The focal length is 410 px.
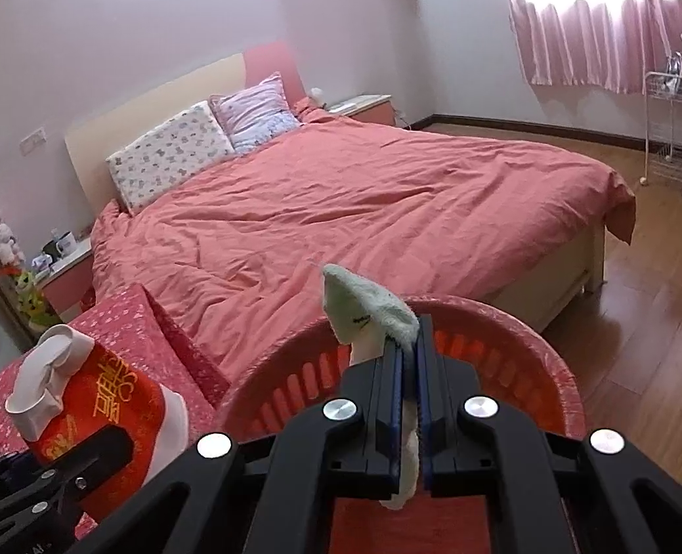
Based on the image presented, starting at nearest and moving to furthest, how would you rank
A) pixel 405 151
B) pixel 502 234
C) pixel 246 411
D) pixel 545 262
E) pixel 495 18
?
pixel 246 411, pixel 502 234, pixel 545 262, pixel 405 151, pixel 495 18

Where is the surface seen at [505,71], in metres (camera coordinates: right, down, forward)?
(1.026, -1.320, 2.199)

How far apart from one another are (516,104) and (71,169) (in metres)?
2.785

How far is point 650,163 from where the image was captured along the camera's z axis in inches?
59.96

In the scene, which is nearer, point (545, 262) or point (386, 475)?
point (386, 475)

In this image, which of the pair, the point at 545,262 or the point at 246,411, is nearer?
the point at 246,411

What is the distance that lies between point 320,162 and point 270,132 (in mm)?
709

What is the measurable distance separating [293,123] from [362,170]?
0.992 meters

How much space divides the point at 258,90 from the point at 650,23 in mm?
2144

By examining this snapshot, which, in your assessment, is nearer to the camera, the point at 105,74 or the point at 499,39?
the point at 105,74

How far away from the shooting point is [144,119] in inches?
76.15

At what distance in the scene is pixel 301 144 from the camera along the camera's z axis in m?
1.837

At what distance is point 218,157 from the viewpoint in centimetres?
201.2

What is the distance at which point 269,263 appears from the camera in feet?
3.290

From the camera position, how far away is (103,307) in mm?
525

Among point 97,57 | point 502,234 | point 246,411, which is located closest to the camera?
point 246,411

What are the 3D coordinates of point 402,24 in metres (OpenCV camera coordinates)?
(0.395, -1.867, 2.563)

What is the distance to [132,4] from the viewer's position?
66.66 inches

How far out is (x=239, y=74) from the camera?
2115 millimetres

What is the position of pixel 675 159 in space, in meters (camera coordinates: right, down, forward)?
(1.648, -0.553, 1.441)

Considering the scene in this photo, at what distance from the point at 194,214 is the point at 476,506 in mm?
1455

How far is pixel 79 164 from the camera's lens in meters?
1.836

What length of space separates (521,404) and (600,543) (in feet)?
0.874
